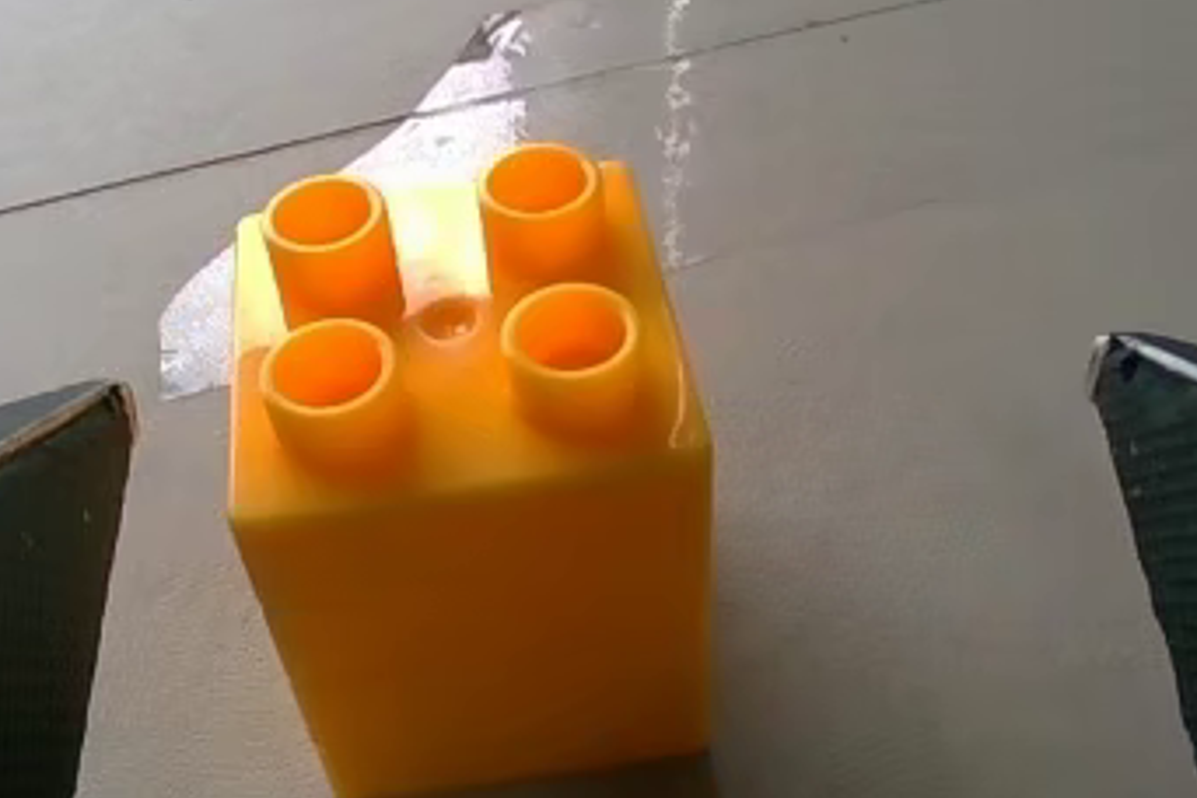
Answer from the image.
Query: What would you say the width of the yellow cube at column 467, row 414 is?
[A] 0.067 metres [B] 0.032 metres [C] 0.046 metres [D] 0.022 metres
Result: B
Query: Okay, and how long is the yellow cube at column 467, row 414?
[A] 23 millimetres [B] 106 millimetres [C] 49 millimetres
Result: C
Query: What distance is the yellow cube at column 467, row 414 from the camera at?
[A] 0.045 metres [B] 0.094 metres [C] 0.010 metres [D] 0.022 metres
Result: B
